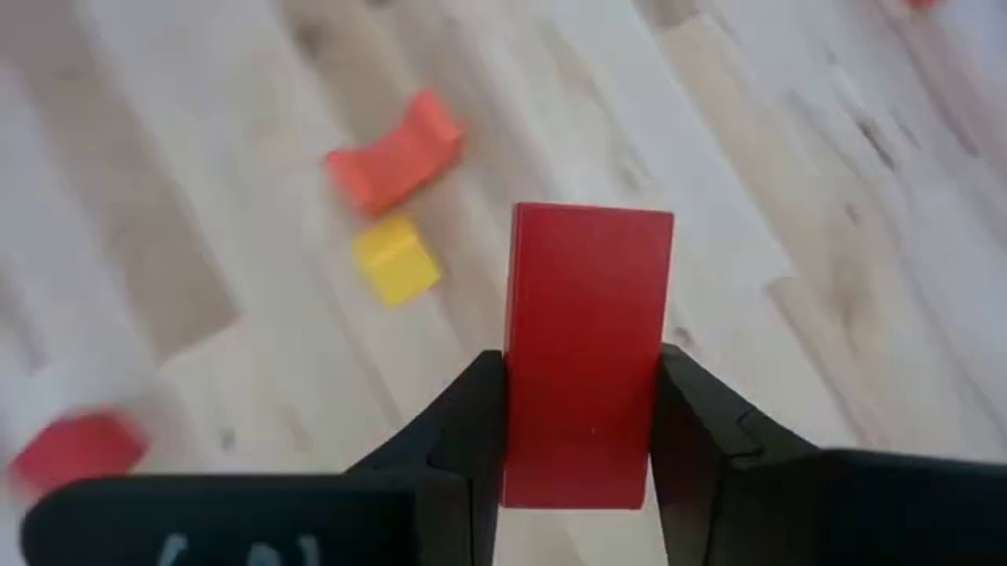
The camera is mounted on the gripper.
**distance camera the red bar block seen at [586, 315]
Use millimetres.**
93

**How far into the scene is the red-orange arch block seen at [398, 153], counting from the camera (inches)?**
9.9

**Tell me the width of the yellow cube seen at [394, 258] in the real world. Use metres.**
0.035

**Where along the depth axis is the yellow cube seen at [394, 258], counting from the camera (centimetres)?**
24.9

